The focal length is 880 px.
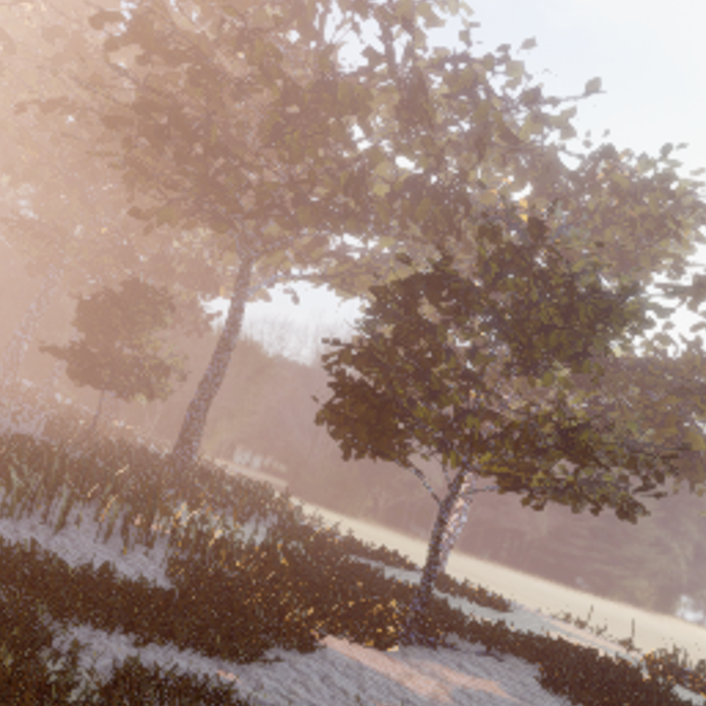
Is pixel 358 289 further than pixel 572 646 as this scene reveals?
Yes

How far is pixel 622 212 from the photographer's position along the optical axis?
4044 centimetres

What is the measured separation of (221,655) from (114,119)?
1939 centimetres

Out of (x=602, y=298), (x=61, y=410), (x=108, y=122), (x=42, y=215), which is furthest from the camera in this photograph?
(x=42, y=215)

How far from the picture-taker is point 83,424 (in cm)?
4543

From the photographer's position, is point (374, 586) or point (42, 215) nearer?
point (374, 586)

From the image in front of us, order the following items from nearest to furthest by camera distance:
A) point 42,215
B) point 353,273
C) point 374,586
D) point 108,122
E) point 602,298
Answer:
point 602,298, point 374,586, point 108,122, point 353,273, point 42,215

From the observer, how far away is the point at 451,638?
66.9 feet

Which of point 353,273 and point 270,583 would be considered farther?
point 353,273

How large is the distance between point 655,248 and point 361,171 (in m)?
17.7

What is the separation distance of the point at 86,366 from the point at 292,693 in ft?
89.6

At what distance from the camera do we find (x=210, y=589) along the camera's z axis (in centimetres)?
1589

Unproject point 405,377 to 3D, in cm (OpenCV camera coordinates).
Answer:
(97, 54, 1987)

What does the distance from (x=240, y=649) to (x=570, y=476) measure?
883cm

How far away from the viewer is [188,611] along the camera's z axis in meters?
13.6

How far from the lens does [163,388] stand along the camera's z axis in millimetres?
38336

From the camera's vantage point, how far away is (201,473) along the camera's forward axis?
33.7m

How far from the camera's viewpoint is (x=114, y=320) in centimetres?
3797

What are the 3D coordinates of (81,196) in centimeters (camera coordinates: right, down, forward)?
(-1631, -936, 5019)

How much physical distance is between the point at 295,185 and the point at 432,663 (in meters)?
17.0

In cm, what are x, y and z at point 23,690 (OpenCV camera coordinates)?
(-336, 344, 846)

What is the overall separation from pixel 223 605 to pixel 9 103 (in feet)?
129

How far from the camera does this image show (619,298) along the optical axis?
18624mm
